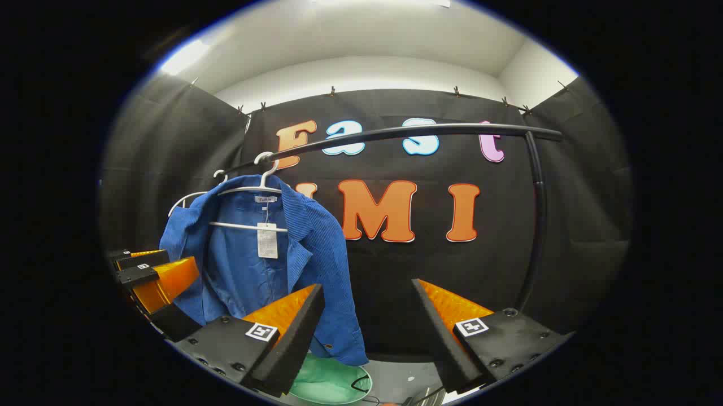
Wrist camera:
How far back from the lens is pixel (x=406, y=336)?
Options: 793 mm | 1460 mm
793 mm
How far back from the lens is pixel (x=359, y=265)?
Options: 1454 mm | 839 mm | 484 mm | 2518 mm
839 mm
How far back from the lens is pixel (x=241, y=314)?
Options: 593 mm | 348 mm
348 mm
How far back from the lens is pixel (x=302, y=84)?
Options: 1652 mm | 4393 mm | 1013 mm | 2694 mm
1013 mm
How far back from the lens is pixel (x=480, y=287)?
Options: 2353 mm | 1315 mm | 735 mm
735 mm
How far back from the lens is pixel (x=336, y=320)?
Options: 386 mm | 1432 mm | 200 mm | 743 mm
386 mm
Give the depth of pixel (x=233, y=296) relative to the camera.
Options: 592 mm | 349 mm
349 mm
I want to know how far pixel (x=406, y=336) is from pixel (x=233, y=296).
Options: 971 mm | 1742 mm | 541 mm | 301 mm
971 mm
